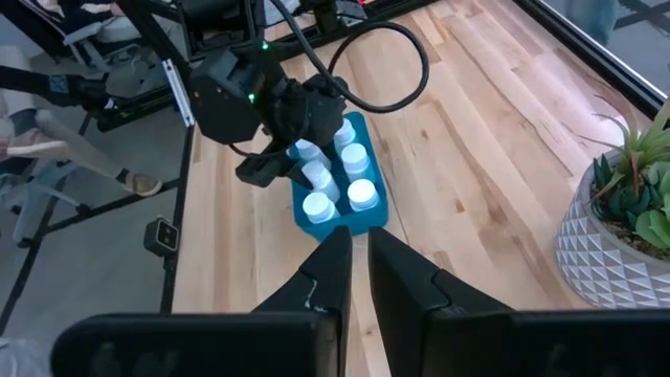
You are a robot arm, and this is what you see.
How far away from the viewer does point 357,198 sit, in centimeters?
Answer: 43.4
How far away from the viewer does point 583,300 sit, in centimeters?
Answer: 36.0
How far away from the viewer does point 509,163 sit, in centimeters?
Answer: 47.9
